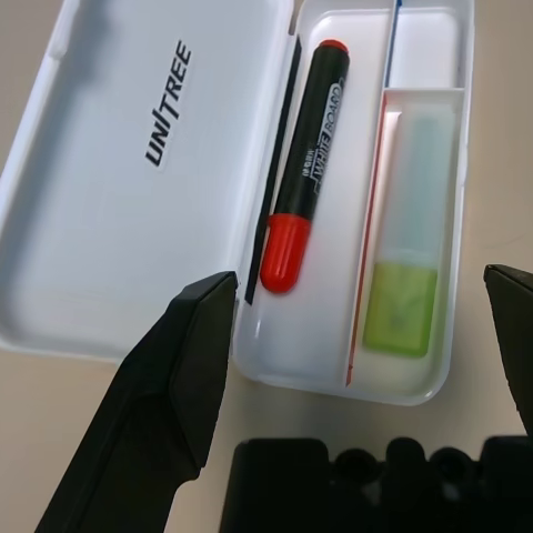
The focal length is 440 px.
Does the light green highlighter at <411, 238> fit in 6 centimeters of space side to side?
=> yes
